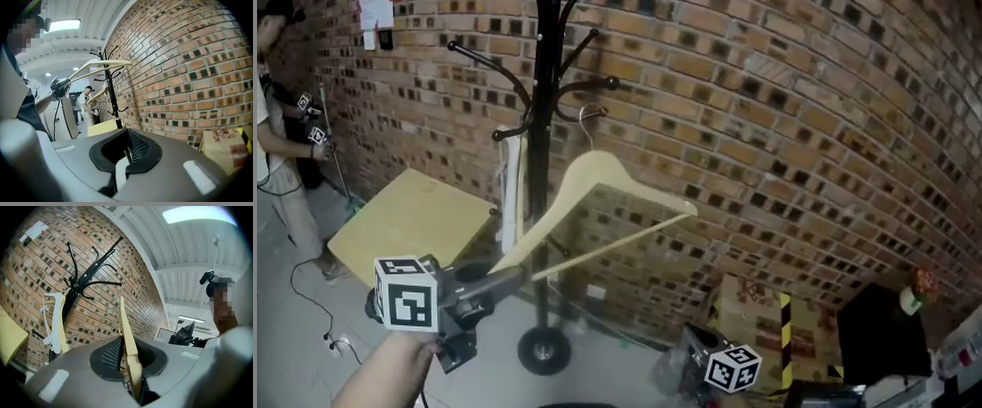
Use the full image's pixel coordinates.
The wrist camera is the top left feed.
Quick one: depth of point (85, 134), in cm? 235 centimetres
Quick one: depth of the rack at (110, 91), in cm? 54 centimetres
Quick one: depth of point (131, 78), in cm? 66 centimetres
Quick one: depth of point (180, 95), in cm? 31 centimetres
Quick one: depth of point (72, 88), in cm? 427 centimetres
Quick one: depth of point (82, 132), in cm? 253 centimetres
